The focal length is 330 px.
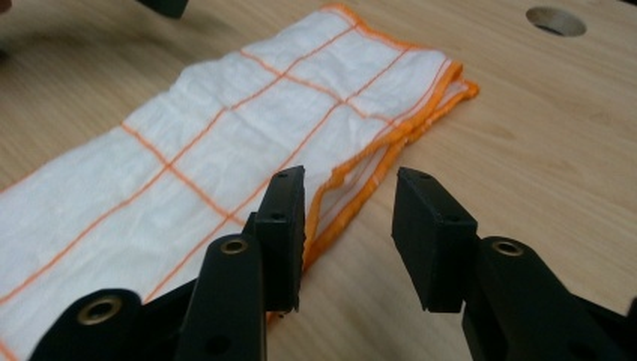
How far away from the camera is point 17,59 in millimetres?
220

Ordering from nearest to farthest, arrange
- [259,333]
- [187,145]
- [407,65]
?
[259,333], [187,145], [407,65]

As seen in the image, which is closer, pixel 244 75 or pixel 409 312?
pixel 409 312

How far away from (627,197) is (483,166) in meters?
0.08

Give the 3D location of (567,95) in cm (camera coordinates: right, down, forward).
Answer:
(17.4, -5.9, 22.7)

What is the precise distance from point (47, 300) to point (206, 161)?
3.33 inches

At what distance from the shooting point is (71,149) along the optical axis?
7.00 inches

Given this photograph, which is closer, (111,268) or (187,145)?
(111,268)

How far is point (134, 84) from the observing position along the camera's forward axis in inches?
8.29

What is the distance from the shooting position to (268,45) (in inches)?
8.53

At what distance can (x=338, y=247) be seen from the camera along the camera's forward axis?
15.3 cm

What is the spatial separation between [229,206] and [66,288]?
71 mm

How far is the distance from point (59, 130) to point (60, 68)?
0.06m

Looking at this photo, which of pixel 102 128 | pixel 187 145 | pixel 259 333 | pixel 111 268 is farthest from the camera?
pixel 102 128

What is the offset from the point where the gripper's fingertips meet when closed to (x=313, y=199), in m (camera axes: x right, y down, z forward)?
(-0.011, 0.002, 0.036)

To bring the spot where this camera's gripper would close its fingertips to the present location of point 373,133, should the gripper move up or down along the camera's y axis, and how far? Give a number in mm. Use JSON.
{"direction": "up", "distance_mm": 31}

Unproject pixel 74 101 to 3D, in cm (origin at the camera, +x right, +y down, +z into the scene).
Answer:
(-15.0, -4.8, 19.9)

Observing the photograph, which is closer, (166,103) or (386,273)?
(386,273)

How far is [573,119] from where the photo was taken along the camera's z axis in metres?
0.21

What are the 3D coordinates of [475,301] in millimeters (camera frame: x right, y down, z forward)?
(31, 24, 63)

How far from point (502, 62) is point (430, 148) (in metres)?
0.12

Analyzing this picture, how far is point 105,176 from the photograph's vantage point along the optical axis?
159 mm

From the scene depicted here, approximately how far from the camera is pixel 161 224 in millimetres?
148

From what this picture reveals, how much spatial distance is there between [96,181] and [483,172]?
20.2cm

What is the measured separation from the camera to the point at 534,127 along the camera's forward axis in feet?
0.68

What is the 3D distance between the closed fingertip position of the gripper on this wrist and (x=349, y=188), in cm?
5.2

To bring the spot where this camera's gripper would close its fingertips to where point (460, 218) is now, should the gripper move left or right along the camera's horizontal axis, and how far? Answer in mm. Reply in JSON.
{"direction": "right", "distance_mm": 20}
